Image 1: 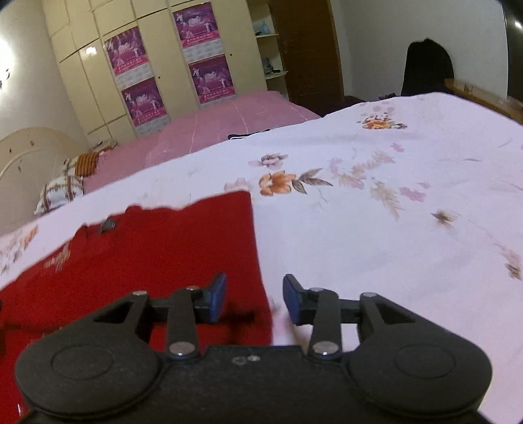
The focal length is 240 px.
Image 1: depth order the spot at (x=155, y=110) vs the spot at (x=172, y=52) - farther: the spot at (x=155, y=110)
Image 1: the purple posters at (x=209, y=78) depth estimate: 2.20 meters
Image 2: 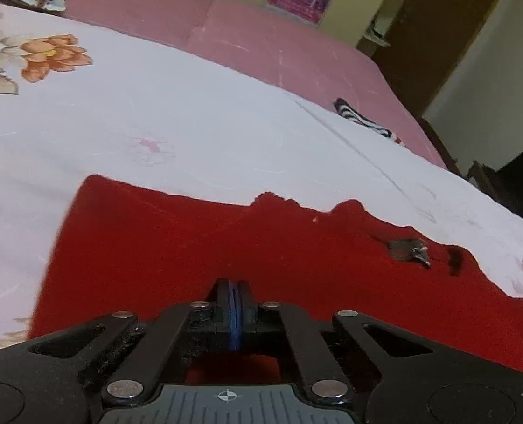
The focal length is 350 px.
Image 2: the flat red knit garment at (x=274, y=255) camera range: 0.18 meters
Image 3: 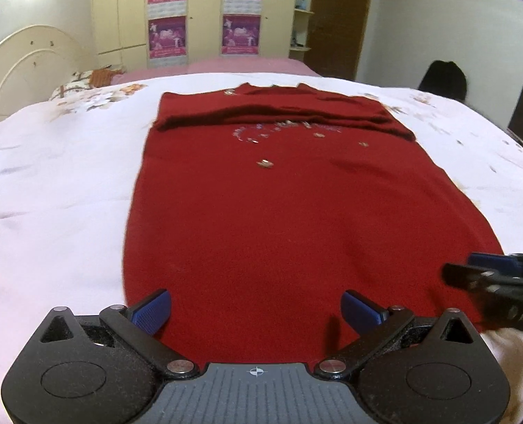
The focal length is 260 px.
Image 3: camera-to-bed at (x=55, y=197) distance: 0.23 meters
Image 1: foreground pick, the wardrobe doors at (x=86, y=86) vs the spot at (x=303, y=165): the spot at (x=303, y=165)
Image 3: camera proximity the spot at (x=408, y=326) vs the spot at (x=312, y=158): the spot at (x=408, y=326)
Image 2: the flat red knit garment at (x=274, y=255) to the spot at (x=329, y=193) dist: 0.11 meters
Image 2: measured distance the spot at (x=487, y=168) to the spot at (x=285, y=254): 2.50 meters
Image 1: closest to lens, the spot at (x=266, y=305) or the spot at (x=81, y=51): the spot at (x=266, y=305)
